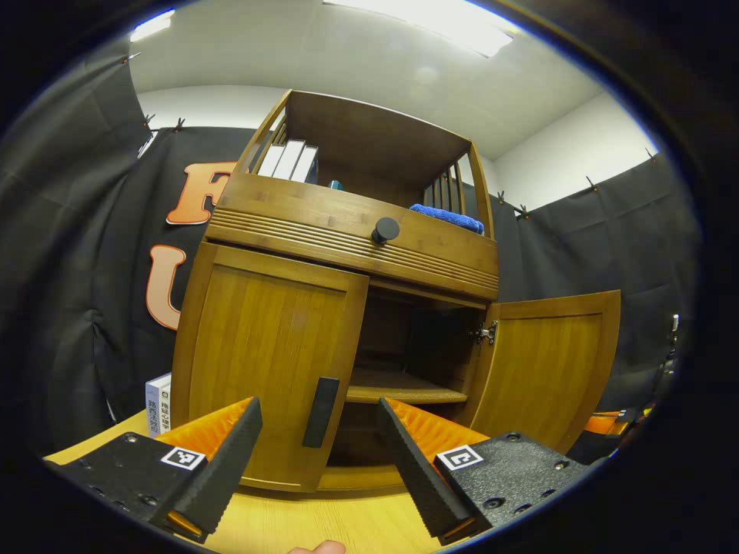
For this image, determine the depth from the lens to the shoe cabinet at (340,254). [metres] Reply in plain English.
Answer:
From the viewpoint of this photo, the shoe cabinet at (340,254) is 0.375 meters away.
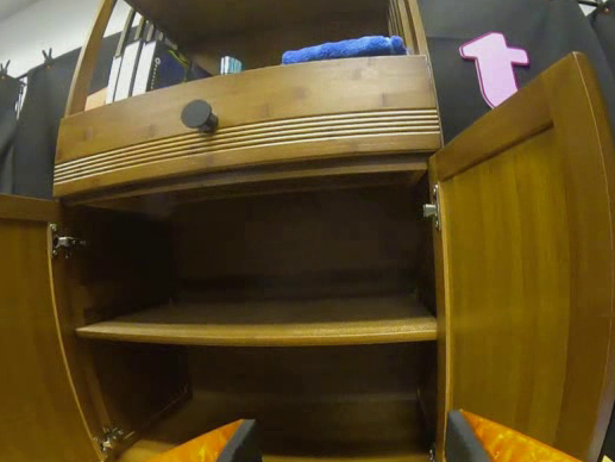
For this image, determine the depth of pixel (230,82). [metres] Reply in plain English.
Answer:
From the viewpoint of this photo, pixel (230,82) is 0.465 meters away.
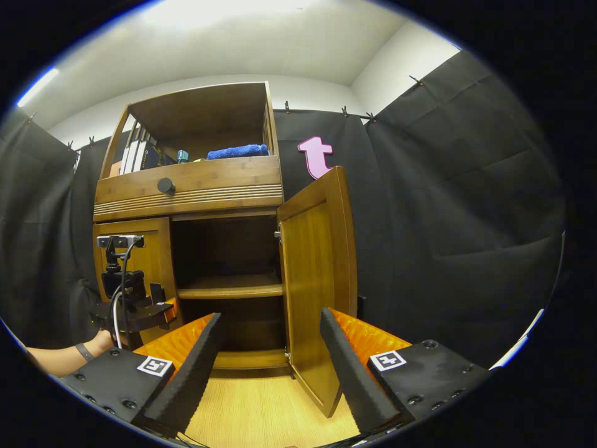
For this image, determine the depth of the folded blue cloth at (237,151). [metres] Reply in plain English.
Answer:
From the viewpoint of this photo, the folded blue cloth at (237,151) is 0.503 meters away.
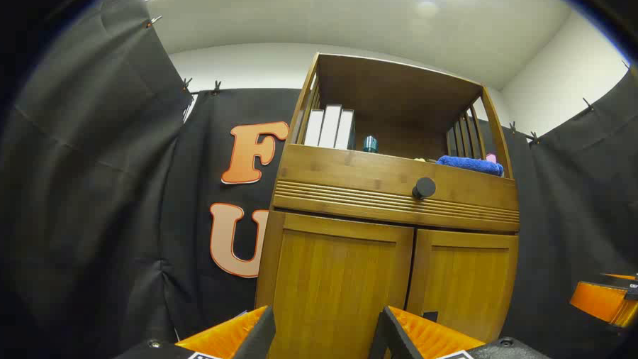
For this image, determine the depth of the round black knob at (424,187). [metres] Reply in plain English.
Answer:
From the viewpoint of this photo, the round black knob at (424,187) is 0.375 meters away.
